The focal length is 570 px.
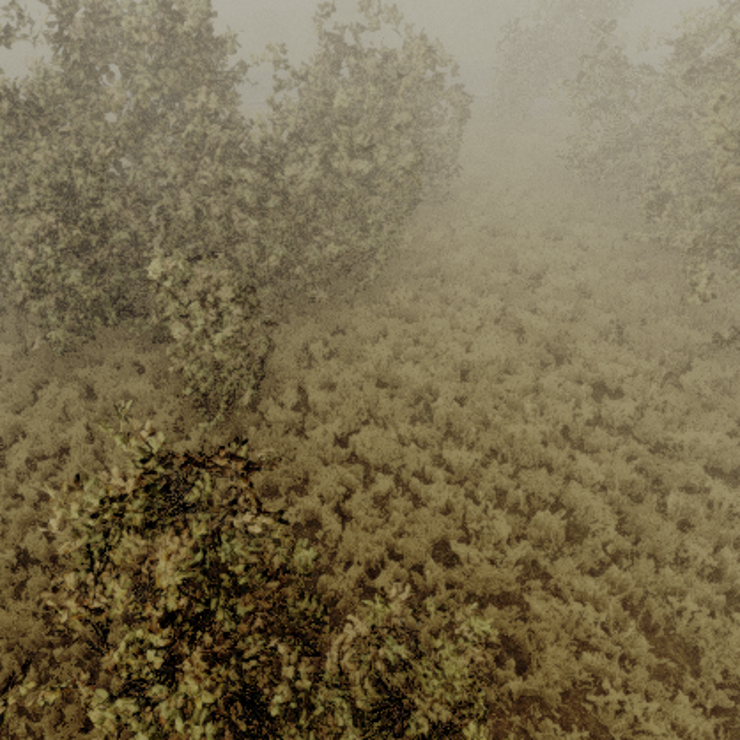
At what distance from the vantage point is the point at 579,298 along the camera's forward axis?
12.0m

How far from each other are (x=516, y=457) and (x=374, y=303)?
500 cm

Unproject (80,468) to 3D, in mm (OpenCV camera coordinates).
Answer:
(-4792, 1610, 8916)

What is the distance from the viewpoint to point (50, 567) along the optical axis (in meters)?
7.87

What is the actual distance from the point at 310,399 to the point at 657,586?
5713 mm

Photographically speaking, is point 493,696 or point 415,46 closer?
point 493,696

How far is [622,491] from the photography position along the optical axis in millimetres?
8864

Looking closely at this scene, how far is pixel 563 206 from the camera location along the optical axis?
16.1 metres

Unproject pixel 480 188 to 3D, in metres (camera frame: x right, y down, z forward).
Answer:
(3.23, -5.50, 17.34)

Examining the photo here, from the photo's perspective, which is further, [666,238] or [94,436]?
[666,238]

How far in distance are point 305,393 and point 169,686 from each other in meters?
7.67

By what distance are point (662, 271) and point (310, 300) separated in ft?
25.2

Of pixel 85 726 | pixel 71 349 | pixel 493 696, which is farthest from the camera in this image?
pixel 71 349

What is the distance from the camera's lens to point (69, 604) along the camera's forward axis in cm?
374

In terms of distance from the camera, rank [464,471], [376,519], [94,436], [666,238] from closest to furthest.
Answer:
[376,519]
[464,471]
[94,436]
[666,238]

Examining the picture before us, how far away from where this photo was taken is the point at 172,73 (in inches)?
365

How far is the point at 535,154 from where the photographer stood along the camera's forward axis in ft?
62.3

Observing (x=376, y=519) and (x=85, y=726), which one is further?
(x=376, y=519)

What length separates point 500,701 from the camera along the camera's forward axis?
260 inches

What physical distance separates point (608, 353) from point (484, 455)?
3450 mm

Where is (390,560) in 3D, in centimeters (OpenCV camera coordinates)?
(24, 262, 805)

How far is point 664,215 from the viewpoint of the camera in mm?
12155
